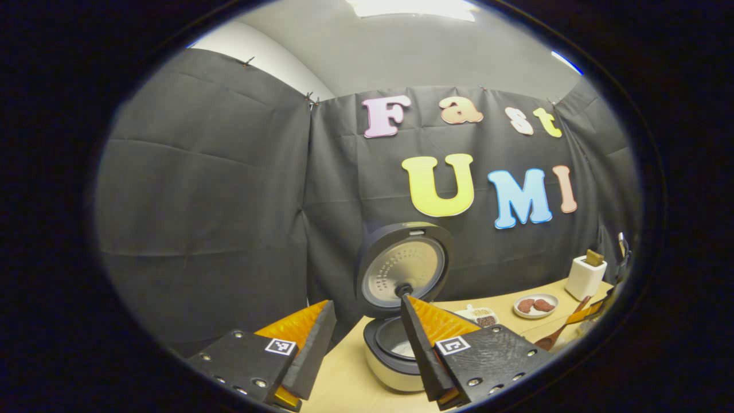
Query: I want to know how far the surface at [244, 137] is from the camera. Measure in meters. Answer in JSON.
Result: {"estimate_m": 0.593}
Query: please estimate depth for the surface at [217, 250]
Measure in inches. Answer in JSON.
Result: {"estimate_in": 17.6}
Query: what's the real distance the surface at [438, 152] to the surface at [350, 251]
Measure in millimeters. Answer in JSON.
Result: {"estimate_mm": 675}
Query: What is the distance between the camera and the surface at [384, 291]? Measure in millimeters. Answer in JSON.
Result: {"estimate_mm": 388}
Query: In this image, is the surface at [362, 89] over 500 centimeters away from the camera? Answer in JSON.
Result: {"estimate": false}
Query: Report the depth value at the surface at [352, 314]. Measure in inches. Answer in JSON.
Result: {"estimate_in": 31.1}
